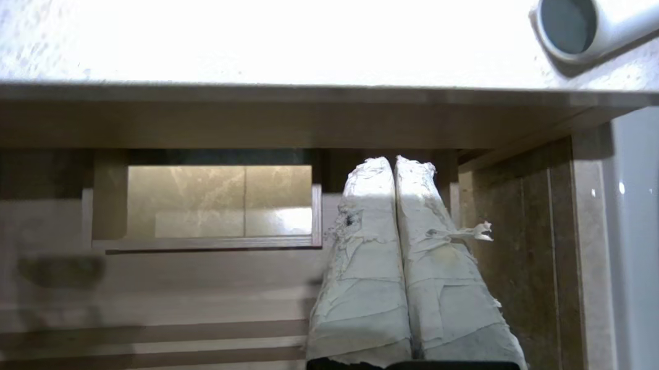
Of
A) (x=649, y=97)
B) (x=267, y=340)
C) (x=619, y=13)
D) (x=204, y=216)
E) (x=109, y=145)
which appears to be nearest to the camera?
(x=619, y=13)

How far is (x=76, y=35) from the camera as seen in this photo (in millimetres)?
289

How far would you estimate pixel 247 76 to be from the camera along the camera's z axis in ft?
0.955

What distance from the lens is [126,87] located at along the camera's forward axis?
0.949ft

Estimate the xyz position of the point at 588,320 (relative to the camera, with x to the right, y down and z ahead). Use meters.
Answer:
(0.372, 0.194, 0.539)

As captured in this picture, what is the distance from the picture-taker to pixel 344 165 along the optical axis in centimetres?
83.6

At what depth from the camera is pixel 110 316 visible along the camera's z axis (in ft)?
2.662

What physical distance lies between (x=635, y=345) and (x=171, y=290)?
2.638 feet

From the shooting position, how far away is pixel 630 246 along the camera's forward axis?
1.743 ft

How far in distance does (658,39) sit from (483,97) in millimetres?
162

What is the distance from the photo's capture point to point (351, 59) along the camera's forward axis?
0.977 feet

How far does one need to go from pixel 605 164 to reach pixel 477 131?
214 millimetres

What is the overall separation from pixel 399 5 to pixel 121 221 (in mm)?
729

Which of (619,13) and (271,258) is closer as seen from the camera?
(619,13)

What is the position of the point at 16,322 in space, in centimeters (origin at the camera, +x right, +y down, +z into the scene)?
(-60.4, 26.7, 80.5)

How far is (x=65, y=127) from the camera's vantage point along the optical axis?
47.3cm

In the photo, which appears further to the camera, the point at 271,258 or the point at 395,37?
the point at 271,258

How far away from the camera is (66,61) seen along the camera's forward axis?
28.6 centimetres

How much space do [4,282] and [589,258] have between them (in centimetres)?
104.2

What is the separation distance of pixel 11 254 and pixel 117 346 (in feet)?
0.968

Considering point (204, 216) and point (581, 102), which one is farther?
point (204, 216)

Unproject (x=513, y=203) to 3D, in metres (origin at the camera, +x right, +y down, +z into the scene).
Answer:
(0.348, 0.035, 0.730)

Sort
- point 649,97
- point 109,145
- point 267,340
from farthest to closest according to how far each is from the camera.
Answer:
point 267,340, point 109,145, point 649,97
